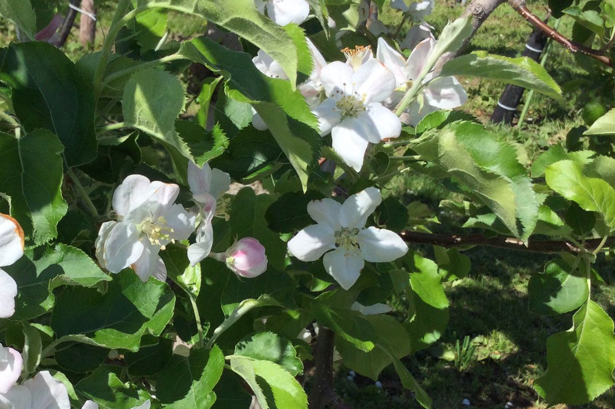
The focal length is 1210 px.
Operator: Report the depth value at the brown woody branch near (497, 242). Roughly is fine. Don't use digits.
Robot: fifty-six centimetres
Operator: Of the point at (112, 237) and the point at (596, 325), which is a longer way from the camera?
Robot: the point at (596, 325)
Operator: Can you tell how far the point at (2, 365) is from the camera? Roughly is fine. Don't use digits.
Robot: forty centimetres
Operator: Looking at this photo, what's the depth of the point at (21, 170)? Roughly is fine. Don't use digits.
Robot: forty-two centimetres
Operator: Checking: how far is the point at (21, 170) from the brown woody branch near (497, 242)? Roughly is fine. Don't use digits.
Robot: twenty-five centimetres
